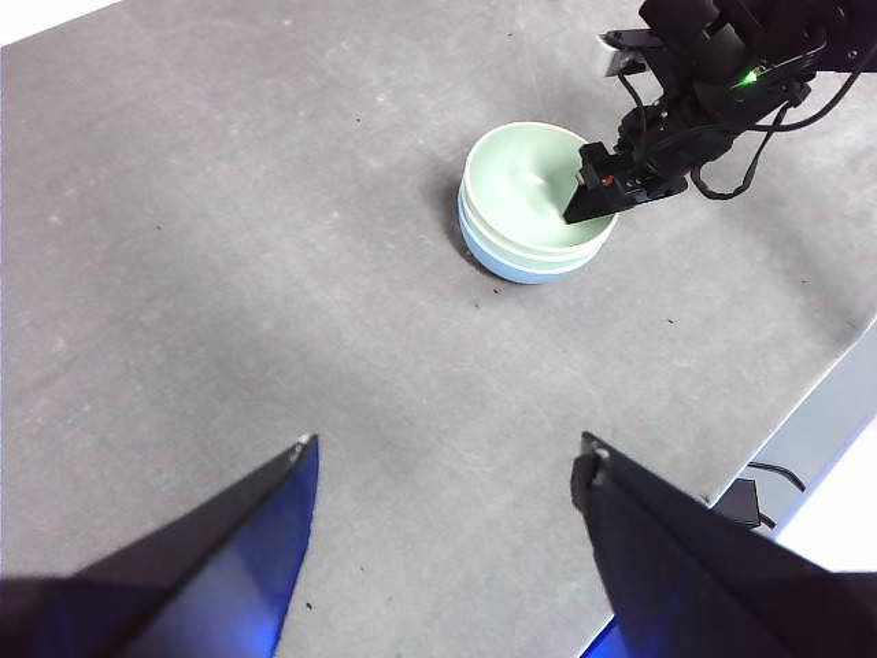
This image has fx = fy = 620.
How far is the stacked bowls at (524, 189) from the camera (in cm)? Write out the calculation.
Physical size ≈ 14.5 cm
Opposite edges: (498, 126), (559, 275)
Size in the image = √((559 - 498)² + (275 - 126)²) = 161 px
Distance = focal length · physical size / size in the image = 620 · 14.5 / 161 = 55.8 cm
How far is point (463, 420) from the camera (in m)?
0.519
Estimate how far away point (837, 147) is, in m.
0.727
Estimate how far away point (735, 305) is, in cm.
60.6
